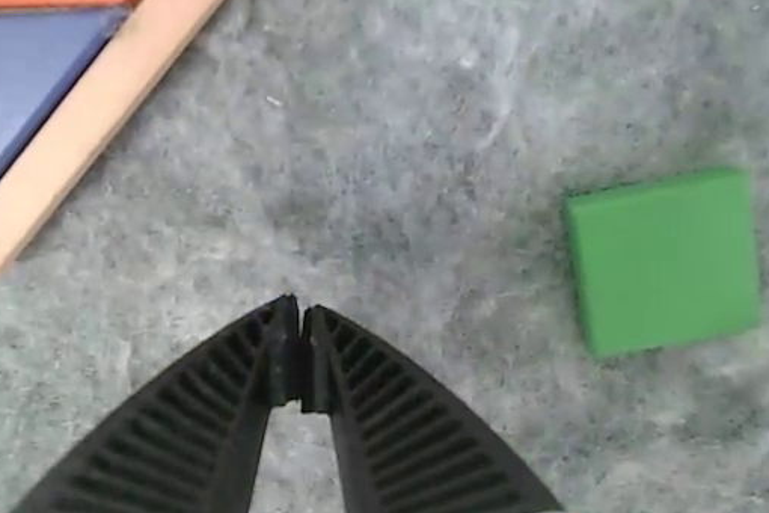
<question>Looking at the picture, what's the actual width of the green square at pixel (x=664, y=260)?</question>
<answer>About 0.037 m.</answer>
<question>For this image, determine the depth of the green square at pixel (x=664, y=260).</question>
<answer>About 0.144 m.</answer>
